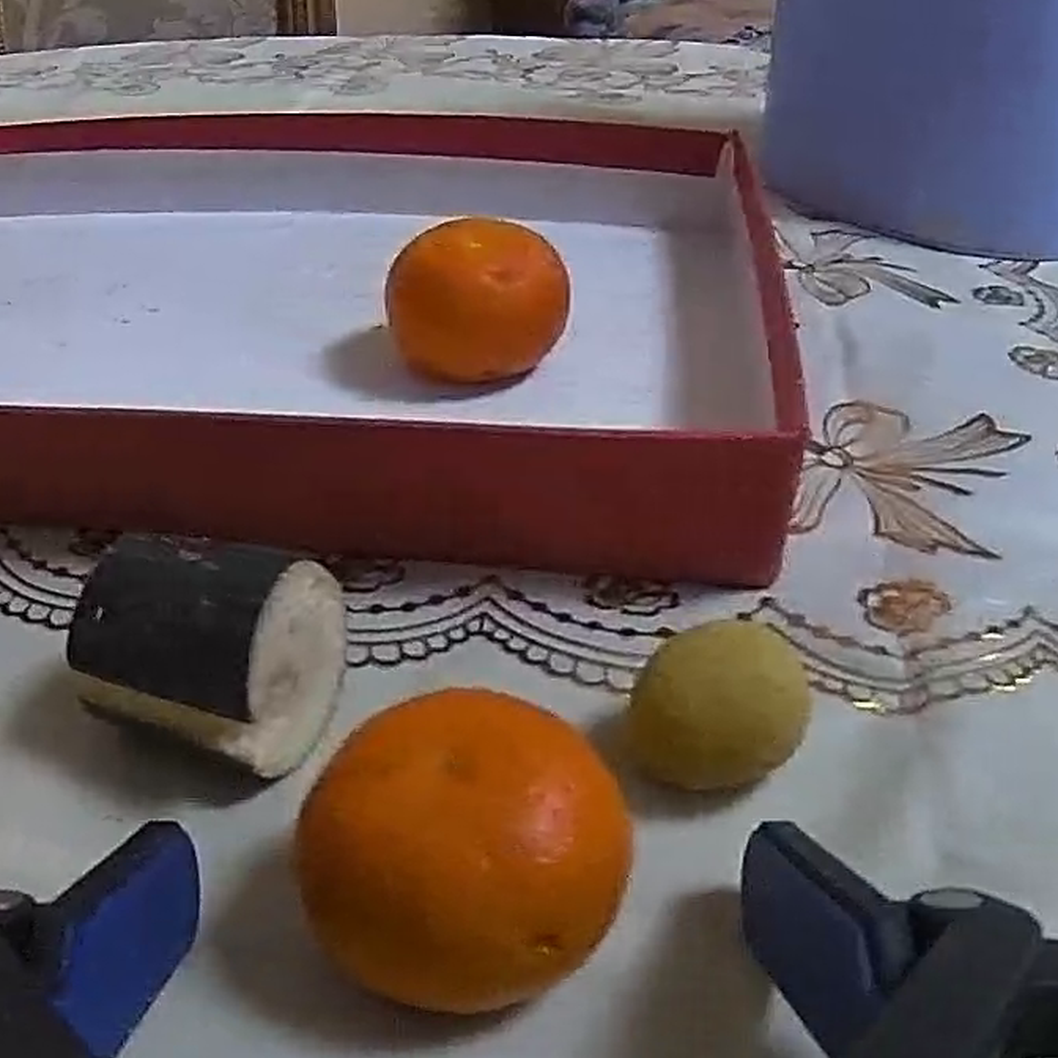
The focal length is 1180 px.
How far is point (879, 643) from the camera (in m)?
0.208
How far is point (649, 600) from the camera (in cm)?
22.1
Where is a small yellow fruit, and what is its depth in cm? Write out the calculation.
Location: (723, 699)
Endpoints: (630, 705), (811, 705)
Size in pixels = 811 - 630 = 181 px
True size ≈ 2.8 cm
Depth = focal length · true size / size in pixels = 1180 · 2.8 / 181 = 18.3 cm
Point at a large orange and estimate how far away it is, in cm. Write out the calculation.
Location: (462, 849)
Endpoints: (312, 787), (613, 916)
Size in pixels = √((613 - 312)² + (916 - 787)²) = 327 px
True size ≈ 4.1 cm
Depth = focal length · true size / size in pixels = 1180 · 4.1 / 327 = 14.8 cm
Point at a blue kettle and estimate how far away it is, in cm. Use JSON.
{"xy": [976, 60], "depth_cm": 34.7}
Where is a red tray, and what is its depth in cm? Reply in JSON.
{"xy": [172, 344], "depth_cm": 30.9}
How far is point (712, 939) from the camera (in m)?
0.158
